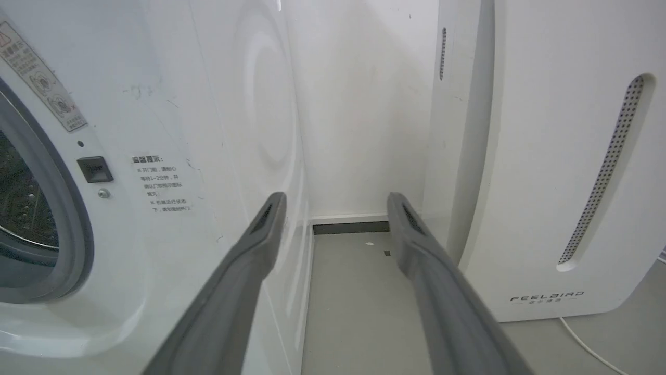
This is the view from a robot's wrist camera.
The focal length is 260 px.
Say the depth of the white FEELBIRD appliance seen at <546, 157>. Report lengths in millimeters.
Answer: Depth: 341 mm.
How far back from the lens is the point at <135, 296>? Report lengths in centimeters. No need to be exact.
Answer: About 28 cm.
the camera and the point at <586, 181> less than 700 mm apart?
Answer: Yes
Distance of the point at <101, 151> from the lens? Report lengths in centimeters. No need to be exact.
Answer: The camera is 20 cm from the point at <101, 151>.
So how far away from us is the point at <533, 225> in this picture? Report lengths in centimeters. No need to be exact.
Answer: I'd estimate 39 cm.
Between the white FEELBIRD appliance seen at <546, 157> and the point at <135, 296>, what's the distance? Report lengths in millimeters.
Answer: Somewhere around 541 mm.
